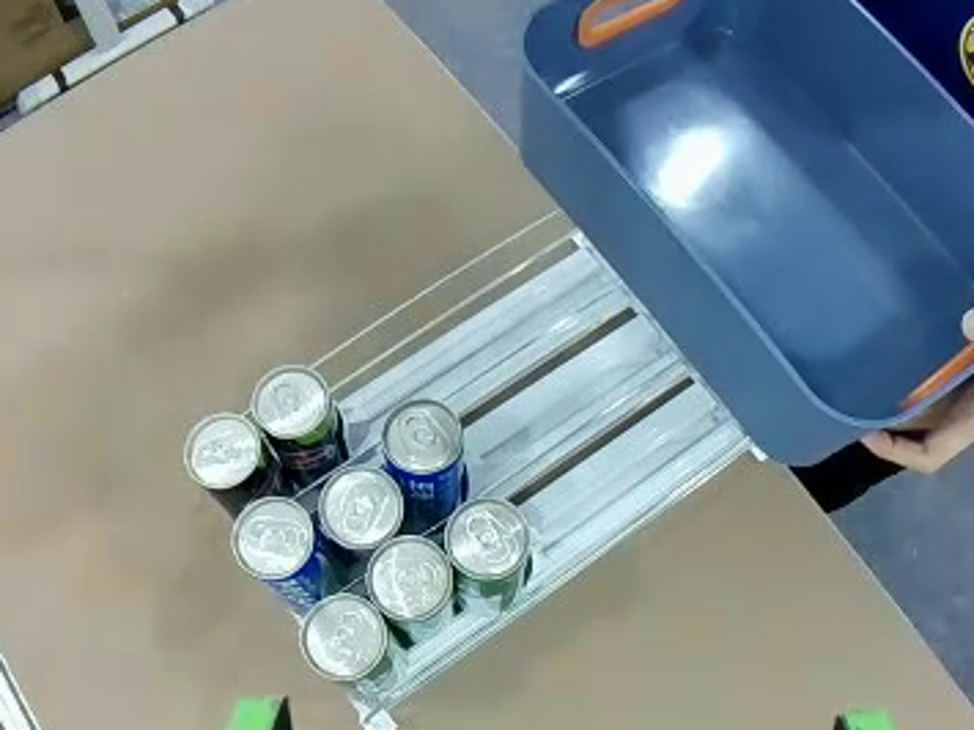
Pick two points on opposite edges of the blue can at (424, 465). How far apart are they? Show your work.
Physical size ≈ 4.8 cm
Edges: (386, 469), (463, 462)
Apparent size = √((463 - 386)² + (469 - 462)²) = 77 px
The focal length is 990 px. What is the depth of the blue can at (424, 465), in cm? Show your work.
Distance = focal length × physical size / apparent size = 990 × 4.8 / 77 = 61.7 cm
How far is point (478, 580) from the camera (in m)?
0.594
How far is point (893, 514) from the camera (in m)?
1.706
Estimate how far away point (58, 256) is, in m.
0.801
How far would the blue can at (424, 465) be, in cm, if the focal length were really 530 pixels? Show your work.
Distance = focal length × physical size / apparent size = 530 × 4.8 / 77 = 33.0 cm
